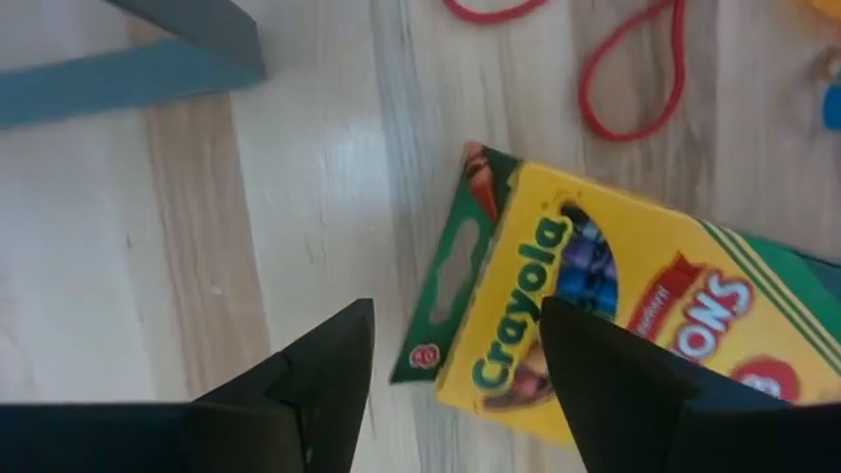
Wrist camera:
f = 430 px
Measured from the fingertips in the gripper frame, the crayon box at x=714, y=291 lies 6.3 cm right, 0.7 cm up and 0.1 cm back.
